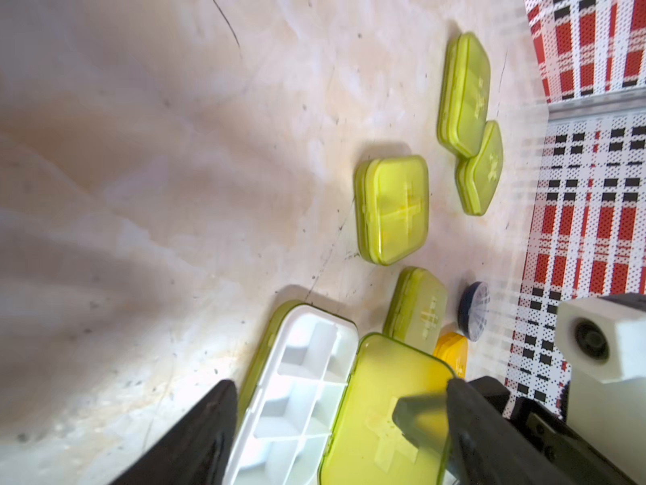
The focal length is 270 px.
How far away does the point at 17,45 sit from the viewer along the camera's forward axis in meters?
0.084

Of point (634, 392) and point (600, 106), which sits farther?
point (600, 106)

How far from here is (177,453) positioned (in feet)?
0.219

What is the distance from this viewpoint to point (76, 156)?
0.310 ft

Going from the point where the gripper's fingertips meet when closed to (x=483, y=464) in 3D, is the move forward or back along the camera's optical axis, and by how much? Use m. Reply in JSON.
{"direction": "back", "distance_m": 0.024}

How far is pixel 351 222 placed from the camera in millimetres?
188

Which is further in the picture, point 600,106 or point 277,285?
point 600,106

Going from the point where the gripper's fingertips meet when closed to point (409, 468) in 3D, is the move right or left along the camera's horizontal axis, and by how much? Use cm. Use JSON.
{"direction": "right", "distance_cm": 4.3}

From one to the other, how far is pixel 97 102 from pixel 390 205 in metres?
0.150

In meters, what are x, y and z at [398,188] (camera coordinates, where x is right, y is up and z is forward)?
(0.053, 0.035, 0.185)

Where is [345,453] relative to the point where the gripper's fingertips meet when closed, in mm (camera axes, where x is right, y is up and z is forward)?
(9, -78, 81)

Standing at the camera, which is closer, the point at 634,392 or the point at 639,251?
the point at 634,392

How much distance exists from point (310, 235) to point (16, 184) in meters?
0.115

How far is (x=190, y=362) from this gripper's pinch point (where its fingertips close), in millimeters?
72

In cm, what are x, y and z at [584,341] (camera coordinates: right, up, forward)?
(13.7, -4.8, 13.5)

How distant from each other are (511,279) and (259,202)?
1.859 feet

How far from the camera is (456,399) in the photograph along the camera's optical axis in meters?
0.085

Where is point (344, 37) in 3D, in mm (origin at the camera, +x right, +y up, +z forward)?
(14, 117, 165)

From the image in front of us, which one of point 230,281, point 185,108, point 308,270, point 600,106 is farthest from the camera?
point 600,106

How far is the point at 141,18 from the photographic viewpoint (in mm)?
101

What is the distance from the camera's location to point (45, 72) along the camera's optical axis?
0.088 meters

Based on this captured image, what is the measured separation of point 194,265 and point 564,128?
89.3 centimetres

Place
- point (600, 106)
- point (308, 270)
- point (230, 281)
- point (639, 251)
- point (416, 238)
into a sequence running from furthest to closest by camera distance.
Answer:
point (600, 106), point (639, 251), point (416, 238), point (308, 270), point (230, 281)

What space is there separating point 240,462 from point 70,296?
104 mm

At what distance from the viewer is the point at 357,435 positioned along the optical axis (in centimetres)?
17.5

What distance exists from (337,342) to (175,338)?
0.096 metres

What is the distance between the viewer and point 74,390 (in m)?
0.101
